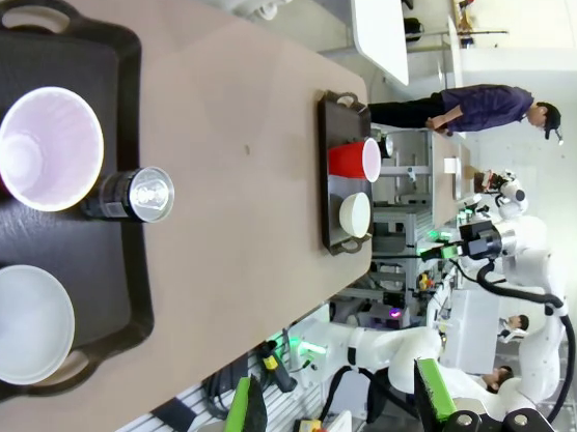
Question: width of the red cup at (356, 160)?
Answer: 9.2 cm

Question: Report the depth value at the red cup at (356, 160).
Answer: 94.1 cm

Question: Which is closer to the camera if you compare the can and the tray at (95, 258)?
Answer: the can

